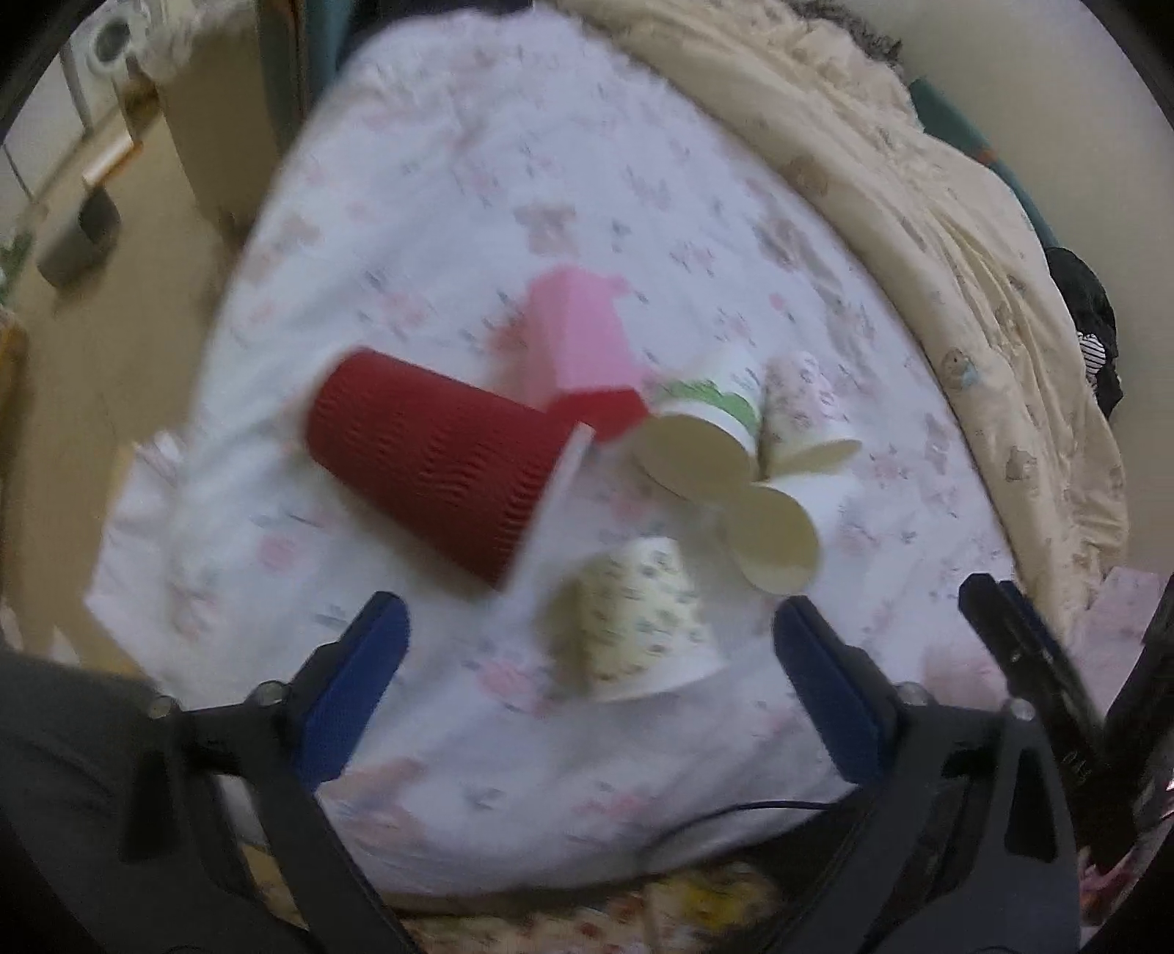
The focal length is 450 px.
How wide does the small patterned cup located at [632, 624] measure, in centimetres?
5.8 cm

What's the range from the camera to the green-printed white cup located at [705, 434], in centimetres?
23.1 cm

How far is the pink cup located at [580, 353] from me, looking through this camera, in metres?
0.219 m

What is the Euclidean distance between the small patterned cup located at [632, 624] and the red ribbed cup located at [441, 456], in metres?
0.110 m

